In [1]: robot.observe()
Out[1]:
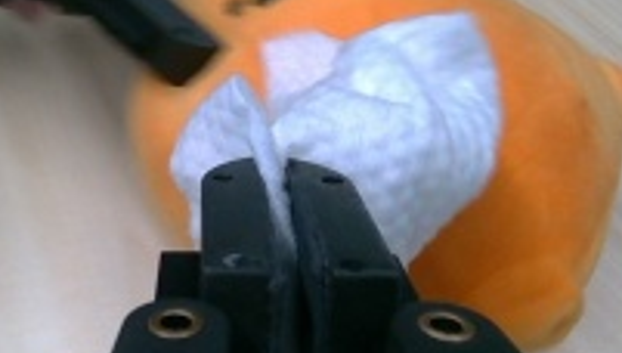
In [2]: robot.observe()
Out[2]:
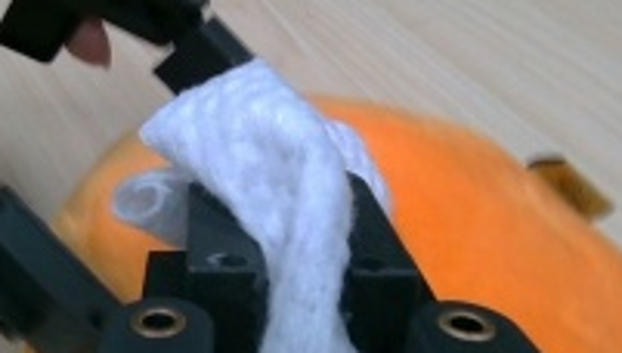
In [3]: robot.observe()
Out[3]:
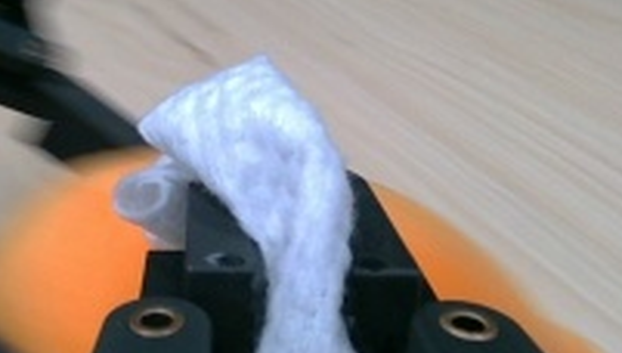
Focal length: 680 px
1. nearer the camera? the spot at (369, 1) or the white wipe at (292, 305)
The white wipe at (292, 305).
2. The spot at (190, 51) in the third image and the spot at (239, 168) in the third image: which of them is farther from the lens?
The spot at (190, 51) in the third image.
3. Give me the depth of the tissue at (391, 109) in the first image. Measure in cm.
About 12.8 centimeters.
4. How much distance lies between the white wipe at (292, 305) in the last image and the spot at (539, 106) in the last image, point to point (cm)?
About 32.8 centimeters.
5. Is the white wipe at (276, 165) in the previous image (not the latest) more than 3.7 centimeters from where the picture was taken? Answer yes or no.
Yes.
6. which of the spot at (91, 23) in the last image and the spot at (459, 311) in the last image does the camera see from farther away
The spot at (91, 23) in the last image.
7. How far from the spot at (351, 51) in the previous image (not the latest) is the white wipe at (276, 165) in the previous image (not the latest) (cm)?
About 26.0 centimeters.
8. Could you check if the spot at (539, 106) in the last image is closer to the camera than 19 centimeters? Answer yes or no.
No.
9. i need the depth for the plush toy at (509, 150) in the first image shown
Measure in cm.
About 14.7 centimeters.
